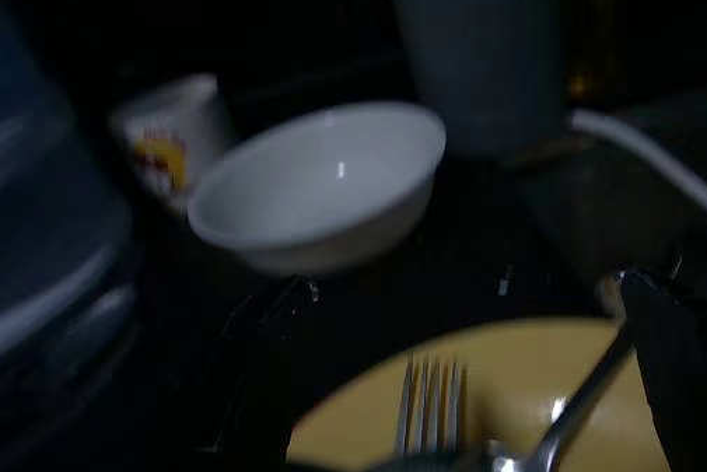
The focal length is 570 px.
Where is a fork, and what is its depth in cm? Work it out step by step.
Position in the image: (430, 411)
Opposite edges: (399, 407), (461, 409)
Size in the image = √((461 - 399)² + (409 - 407)²) = 62 px
Physical size ≈ 2.2 cm
Depth = focal length × physical size / size in the image = 570 × 2.2 / 62 = 20.2 cm
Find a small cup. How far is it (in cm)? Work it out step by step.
Position in the image: (175, 130)
Opposite edges: (135, 169), (227, 115)
Size in the image = √((227 - 135)² + (169 - 115)²) = 107 px
Physical size ≈ 7.3 cm
Depth = focal length × physical size / size in the image = 570 × 7.3 / 107 = 38.9 cm
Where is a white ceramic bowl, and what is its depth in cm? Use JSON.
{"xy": [331, 186], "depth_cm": 36.9}
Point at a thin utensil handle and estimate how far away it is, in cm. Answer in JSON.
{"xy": [542, 460], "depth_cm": 17.5}
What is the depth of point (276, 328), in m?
0.090
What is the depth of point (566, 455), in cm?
18.4
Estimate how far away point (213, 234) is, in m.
0.278
